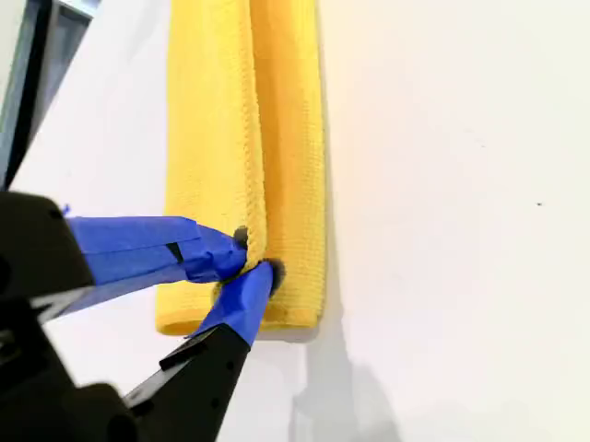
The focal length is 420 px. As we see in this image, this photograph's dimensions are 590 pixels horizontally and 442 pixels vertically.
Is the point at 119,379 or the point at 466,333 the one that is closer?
the point at 466,333

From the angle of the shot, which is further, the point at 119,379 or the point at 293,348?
the point at 119,379

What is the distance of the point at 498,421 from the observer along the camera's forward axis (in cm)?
12.4

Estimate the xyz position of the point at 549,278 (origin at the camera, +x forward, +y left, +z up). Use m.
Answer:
(0.121, -0.073, -0.017)

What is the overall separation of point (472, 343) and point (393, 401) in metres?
0.037

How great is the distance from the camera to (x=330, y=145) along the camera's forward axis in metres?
0.178

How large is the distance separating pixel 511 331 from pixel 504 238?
0.028 meters

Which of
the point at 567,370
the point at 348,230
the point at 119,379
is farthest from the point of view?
the point at 119,379

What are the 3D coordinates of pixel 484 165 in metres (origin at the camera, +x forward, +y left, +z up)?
(0.138, -0.061, 0.018)

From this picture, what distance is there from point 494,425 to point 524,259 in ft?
0.166

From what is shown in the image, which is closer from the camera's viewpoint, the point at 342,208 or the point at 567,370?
the point at 567,370

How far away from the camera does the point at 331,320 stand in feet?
0.556

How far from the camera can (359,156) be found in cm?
17.3

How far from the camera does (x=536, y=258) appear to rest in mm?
124

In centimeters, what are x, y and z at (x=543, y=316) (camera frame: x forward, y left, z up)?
(12.1, -7.1, -2.8)

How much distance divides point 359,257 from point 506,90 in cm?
7.7

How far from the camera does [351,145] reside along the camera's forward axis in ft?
0.580

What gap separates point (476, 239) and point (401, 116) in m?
0.057

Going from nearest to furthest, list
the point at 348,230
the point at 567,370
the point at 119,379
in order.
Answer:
1. the point at 567,370
2. the point at 348,230
3. the point at 119,379

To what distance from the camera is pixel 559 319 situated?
0.118 m

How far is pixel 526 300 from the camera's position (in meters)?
0.124

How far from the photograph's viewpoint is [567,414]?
0.370 ft

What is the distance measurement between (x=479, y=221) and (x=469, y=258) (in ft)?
0.041
